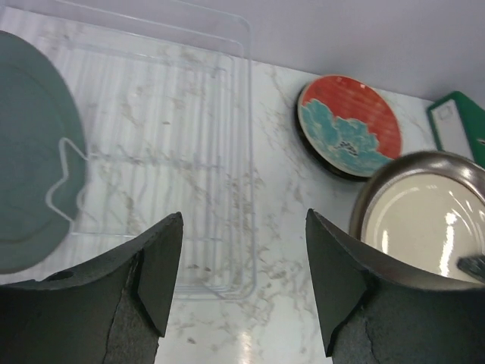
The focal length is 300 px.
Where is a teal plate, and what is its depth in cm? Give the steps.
Location: (39, 114)
Edges: (42, 54), (42, 258)
Span in the image = 258 - 54 = 204 px
Actual span ≈ 21.2 cm
Depth = focal length · actual span / span in the image = 300 · 21.2 / 204 = 31.2 cm
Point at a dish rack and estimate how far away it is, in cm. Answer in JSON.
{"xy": [157, 77], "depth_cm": 50.2}
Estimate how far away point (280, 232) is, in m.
0.47
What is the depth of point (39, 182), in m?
0.31
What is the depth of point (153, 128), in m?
0.47
